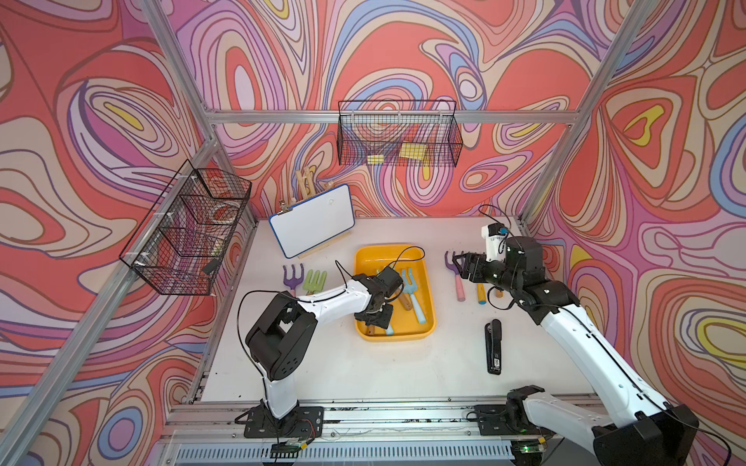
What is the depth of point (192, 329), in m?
0.87
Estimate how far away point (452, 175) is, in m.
1.12
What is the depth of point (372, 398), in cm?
79.8
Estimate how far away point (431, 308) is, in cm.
89.2
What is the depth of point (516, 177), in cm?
112.1
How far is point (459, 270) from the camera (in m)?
0.71
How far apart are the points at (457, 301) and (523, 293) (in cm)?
43.4
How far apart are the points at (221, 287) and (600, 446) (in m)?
1.10
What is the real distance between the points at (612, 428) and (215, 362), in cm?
96.1
